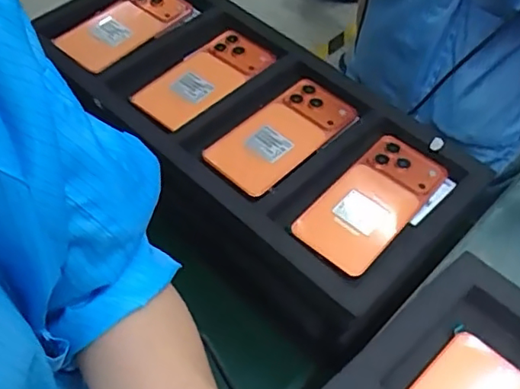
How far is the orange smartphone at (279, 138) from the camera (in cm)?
57.9
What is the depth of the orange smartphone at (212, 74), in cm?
62.3
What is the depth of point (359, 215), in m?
0.540
